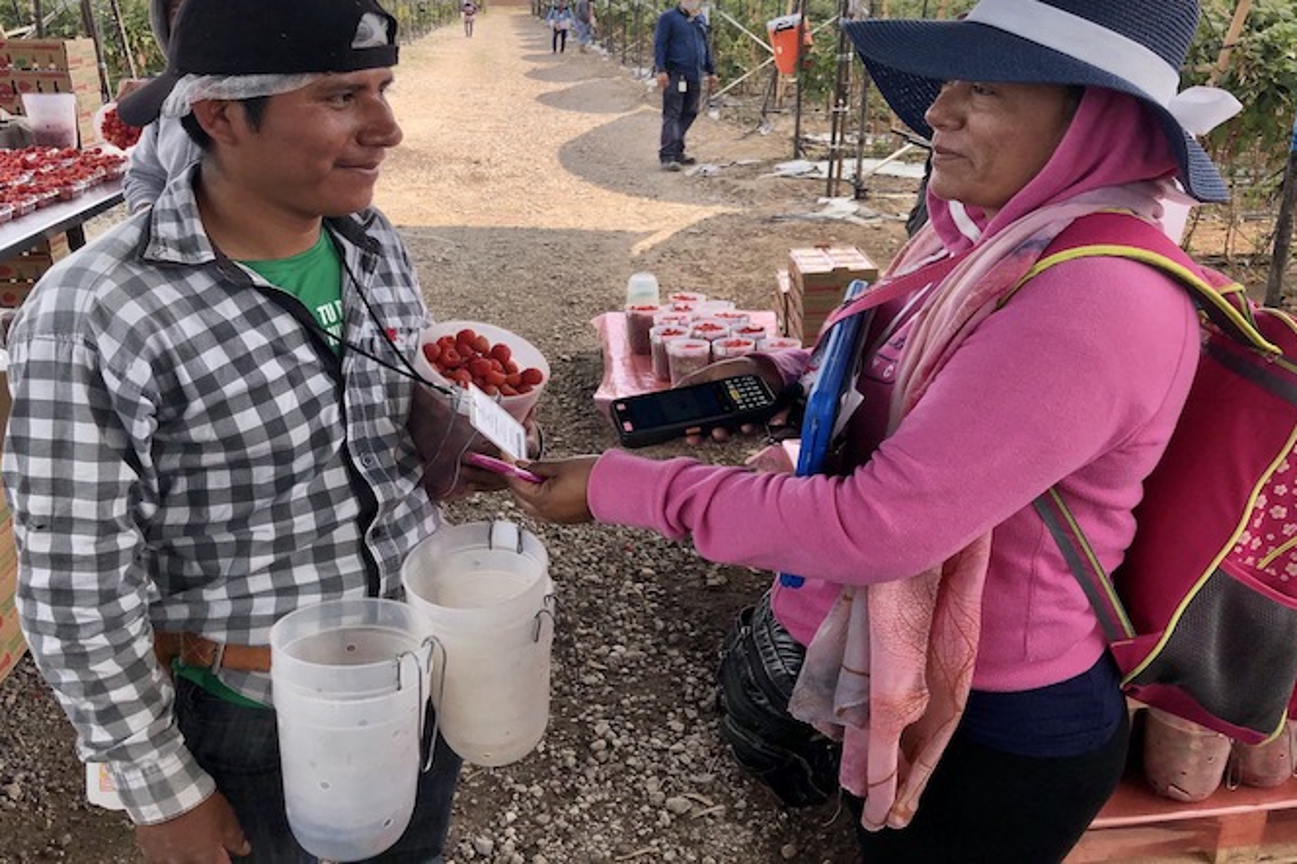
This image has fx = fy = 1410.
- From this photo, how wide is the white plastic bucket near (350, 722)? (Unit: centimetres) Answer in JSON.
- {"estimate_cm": 11.7}
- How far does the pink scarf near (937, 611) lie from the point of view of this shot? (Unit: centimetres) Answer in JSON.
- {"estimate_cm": 122.4}
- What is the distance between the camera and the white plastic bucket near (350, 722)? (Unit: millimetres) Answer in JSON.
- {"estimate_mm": 1109}
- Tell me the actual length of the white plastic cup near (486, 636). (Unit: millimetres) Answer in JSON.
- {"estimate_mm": 212}
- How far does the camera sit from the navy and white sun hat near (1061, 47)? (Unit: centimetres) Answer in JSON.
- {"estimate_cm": 113.7}
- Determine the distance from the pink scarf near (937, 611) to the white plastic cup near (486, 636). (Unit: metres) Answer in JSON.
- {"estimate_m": 0.389}
